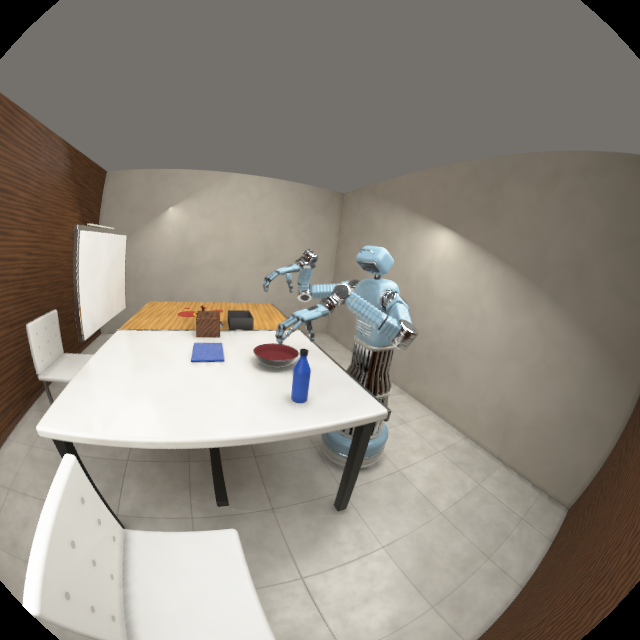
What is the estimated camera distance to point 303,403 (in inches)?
37.44

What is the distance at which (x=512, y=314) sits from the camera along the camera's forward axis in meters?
1.509

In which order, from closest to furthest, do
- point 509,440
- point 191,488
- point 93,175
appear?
point 191,488
point 509,440
point 93,175

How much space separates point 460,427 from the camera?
74.32 inches

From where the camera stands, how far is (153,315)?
69.61 inches

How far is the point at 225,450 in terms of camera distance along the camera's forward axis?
4.819 ft

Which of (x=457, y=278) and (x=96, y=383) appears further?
(x=457, y=278)

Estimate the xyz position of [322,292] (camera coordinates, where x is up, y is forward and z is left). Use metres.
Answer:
(0.167, 1.503, -0.015)

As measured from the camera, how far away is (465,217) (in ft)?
6.098

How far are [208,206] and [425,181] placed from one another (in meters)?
2.883

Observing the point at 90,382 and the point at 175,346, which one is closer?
the point at 90,382

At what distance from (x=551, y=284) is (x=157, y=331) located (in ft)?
9.064

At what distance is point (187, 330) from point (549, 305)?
2.555 metres

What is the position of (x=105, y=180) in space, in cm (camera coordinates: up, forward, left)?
(204.3, 225.6, 314.2)

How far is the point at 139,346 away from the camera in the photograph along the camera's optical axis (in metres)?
1.176

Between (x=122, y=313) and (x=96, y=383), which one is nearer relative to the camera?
(x=96, y=383)

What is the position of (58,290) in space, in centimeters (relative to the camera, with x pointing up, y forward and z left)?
(32.4, 162.7, 287.2)

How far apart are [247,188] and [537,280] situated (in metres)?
3.680

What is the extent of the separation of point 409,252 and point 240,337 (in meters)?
2.004

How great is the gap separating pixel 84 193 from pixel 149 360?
2.842m

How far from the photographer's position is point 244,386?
1.009 meters

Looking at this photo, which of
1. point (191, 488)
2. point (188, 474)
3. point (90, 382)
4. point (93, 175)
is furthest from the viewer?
point (93, 175)

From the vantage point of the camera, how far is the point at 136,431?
0.590 m
